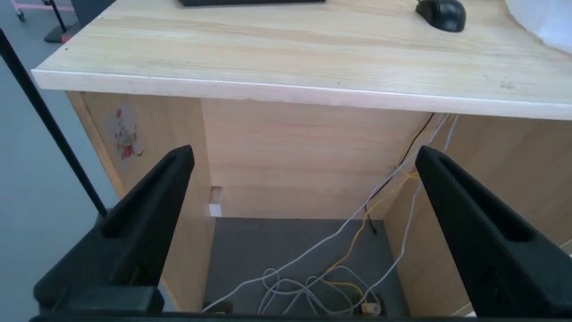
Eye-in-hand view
sensor-to-point at (464, 249) distance: 10.1 centimetres
point-to-point distance the point at (307, 229)–the point at (464, 249): 119.2 centimetres
the point at (307, 229) vs the point at (520, 98) farther: the point at (307, 229)
